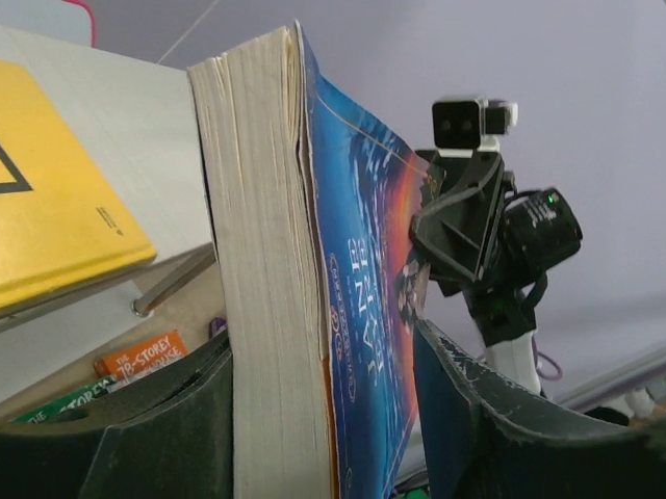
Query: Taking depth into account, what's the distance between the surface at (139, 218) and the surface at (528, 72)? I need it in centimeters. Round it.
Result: 68 cm
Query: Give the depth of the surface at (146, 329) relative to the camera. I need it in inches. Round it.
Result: 29 in
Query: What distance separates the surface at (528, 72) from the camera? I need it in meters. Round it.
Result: 0.73 m
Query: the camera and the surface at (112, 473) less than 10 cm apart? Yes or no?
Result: yes
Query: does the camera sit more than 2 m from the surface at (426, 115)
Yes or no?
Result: no
